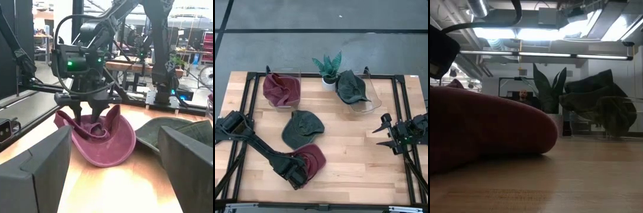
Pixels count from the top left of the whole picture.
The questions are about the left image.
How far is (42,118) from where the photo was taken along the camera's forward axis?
1.889ft

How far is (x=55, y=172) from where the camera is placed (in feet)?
0.26

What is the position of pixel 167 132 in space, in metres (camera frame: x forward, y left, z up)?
(0.096, -0.030, -0.013)

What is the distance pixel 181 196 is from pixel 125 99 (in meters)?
0.70

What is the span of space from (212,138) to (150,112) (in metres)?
0.28

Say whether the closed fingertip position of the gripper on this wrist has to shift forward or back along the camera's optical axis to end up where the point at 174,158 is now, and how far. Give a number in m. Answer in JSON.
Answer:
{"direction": "back", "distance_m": 0.020}

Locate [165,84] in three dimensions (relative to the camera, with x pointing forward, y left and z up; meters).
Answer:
(0.732, -0.222, 0.081)

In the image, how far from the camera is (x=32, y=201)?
59 mm

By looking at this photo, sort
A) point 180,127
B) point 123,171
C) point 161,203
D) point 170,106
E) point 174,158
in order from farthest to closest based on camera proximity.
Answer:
point 170,106
point 180,127
point 123,171
point 161,203
point 174,158

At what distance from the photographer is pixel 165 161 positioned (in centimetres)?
9.7

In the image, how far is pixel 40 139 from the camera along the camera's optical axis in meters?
0.47

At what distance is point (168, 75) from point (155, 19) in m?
0.20

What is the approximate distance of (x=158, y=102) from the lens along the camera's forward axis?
75.7cm

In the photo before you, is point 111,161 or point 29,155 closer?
point 29,155

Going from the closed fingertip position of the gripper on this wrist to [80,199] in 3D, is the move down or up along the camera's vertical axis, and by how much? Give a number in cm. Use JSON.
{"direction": "down", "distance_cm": 13.5}

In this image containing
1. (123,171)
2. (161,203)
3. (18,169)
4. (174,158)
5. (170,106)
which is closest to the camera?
(18,169)

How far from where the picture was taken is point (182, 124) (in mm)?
505

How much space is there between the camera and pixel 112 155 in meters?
0.43

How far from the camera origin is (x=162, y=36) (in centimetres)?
61.8

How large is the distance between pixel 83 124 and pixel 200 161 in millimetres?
457

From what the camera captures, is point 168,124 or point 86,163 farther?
point 168,124

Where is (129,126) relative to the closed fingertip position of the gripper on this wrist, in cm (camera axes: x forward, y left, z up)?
(35.0, -5.1, -2.8)

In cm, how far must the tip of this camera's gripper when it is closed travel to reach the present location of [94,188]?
26.4

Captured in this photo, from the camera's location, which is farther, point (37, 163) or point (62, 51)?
point (62, 51)

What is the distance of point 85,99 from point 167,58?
1.158ft

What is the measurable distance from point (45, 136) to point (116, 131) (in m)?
0.18

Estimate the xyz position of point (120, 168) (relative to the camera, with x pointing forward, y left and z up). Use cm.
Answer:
(39.9, -2.8, -13.0)
